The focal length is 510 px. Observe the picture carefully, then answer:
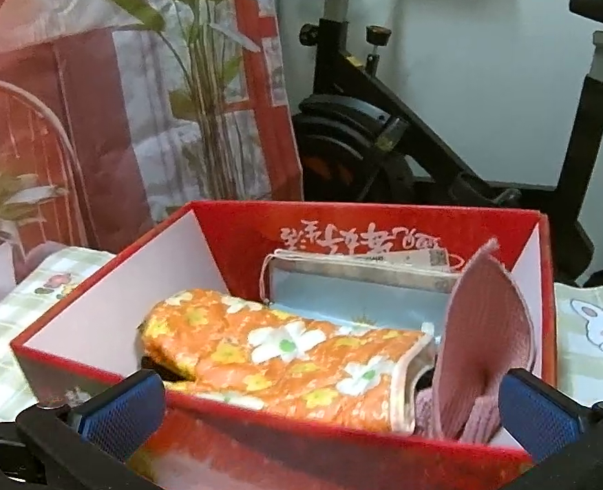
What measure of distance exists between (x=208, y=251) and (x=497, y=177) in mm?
999

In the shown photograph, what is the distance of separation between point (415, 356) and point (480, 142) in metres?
1.095

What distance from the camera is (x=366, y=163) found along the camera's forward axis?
1.130 meters

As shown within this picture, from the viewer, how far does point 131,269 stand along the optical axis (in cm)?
38.8

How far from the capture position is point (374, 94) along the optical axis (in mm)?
1083

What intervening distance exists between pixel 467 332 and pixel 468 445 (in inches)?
2.99

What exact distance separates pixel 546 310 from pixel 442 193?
868 mm

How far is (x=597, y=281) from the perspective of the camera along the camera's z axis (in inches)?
44.93

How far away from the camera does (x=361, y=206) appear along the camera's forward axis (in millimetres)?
398

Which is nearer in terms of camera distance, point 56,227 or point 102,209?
point 56,227

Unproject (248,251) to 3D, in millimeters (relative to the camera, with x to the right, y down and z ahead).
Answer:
(-47, 6, 458)

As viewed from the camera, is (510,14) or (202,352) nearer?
(202,352)

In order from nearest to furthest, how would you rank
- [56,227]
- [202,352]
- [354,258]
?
[202,352] → [354,258] → [56,227]

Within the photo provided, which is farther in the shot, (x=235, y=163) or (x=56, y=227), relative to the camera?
(x=235, y=163)

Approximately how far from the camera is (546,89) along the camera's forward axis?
109.2 centimetres

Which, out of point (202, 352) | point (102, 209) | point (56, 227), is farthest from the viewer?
point (102, 209)

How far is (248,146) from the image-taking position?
101.9 cm

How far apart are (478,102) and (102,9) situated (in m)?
0.913

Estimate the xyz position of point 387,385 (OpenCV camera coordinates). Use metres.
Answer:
(0.044, 0.073, 0.259)

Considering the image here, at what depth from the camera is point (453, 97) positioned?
1245 millimetres

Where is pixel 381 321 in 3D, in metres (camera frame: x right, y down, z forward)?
(0.065, 0.062, 0.414)

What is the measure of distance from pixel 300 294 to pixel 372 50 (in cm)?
85.6

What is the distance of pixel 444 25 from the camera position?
1.181 m
